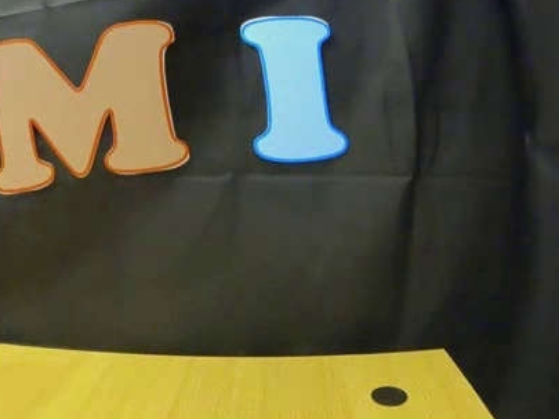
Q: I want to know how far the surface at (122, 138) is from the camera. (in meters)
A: 0.715
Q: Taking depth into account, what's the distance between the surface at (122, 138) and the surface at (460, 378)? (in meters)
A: 0.699
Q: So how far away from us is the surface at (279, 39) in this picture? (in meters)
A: 0.732
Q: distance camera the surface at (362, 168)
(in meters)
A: 0.767
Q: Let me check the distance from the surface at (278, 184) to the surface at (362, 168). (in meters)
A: 0.148
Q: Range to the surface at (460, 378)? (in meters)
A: 0.640
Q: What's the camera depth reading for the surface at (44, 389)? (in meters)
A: 0.547
